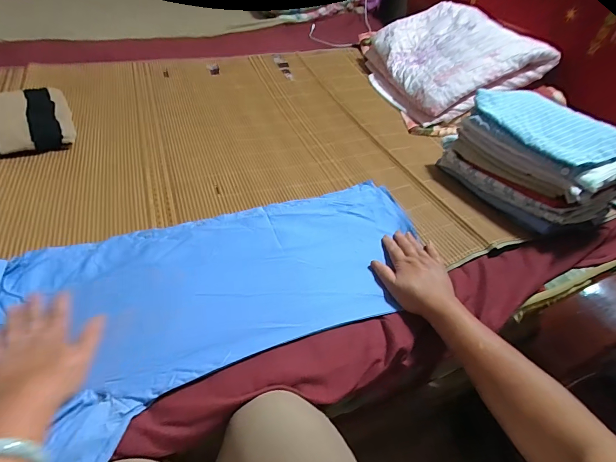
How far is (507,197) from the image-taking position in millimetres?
668

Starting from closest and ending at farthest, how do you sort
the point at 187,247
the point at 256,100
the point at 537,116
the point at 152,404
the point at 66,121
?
the point at 152,404
the point at 187,247
the point at 537,116
the point at 66,121
the point at 256,100

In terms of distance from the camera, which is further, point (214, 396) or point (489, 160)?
point (489, 160)

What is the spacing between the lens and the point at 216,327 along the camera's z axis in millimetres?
484

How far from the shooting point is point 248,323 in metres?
0.49

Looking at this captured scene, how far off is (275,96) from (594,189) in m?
0.78

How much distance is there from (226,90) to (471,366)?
0.93m

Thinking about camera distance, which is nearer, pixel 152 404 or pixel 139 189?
pixel 152 404

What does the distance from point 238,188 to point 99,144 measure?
320 millimetres

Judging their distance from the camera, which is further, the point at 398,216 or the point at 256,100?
the point at 256,100

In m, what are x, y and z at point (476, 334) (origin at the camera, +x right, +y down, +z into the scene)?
(0.212, 0.131, 0.435)

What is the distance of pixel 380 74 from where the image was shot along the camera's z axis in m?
1.12

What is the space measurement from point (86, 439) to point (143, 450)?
56 mm

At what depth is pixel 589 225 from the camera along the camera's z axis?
0.63 meters

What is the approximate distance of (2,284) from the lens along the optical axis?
1.546 feet

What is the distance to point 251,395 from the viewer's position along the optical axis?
1.351 ft

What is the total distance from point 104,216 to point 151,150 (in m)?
0.21

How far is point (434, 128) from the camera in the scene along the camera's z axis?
0.95 metres

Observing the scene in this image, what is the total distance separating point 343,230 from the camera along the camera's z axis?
0.64 metres

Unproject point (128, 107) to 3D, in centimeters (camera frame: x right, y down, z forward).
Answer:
(-44.4, -30.6, 87.6)

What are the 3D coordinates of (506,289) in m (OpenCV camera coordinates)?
(0.320, 0.094, 0.555)

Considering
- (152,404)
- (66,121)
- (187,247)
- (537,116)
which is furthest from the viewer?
(66,121)

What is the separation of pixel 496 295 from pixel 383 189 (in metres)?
0.29
